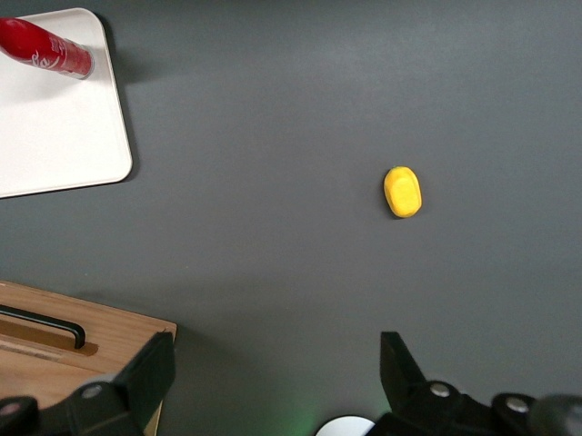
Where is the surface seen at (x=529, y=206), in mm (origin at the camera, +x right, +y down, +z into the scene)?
(390, -20, 577)

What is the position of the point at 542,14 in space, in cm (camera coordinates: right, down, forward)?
(37.2, -30.7, 52.3)

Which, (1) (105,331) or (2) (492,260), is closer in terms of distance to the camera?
(1) (105,331)

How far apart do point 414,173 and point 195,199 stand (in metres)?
0.363

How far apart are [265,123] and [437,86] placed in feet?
0.906

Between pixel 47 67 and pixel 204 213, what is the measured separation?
29.3 centimetres

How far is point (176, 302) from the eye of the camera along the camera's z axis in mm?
623

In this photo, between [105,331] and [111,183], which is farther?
[111,183]

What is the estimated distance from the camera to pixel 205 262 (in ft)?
1.994

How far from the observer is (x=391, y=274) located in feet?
1.984

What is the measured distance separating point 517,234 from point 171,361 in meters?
0.618

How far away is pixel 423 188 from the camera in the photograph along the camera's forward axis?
575mm

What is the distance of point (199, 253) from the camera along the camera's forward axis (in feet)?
1.986

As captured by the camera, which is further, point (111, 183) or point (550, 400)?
point (111, 183)

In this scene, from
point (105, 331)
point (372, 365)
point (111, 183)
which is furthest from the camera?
point (372, 365)

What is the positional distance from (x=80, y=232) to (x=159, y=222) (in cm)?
14.2

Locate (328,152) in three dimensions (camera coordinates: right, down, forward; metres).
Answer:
(0.054, -0.108, 0.568)

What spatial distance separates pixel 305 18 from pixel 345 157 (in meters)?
0.220

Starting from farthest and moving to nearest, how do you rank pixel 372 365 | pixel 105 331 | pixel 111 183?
pixel 372 365
pixel 111 183
pixel 105 331

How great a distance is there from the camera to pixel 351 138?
563 millimetres

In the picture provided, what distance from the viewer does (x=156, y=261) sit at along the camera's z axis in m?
0.610

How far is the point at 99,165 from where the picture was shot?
22.81 inches

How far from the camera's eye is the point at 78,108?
22.16 inches
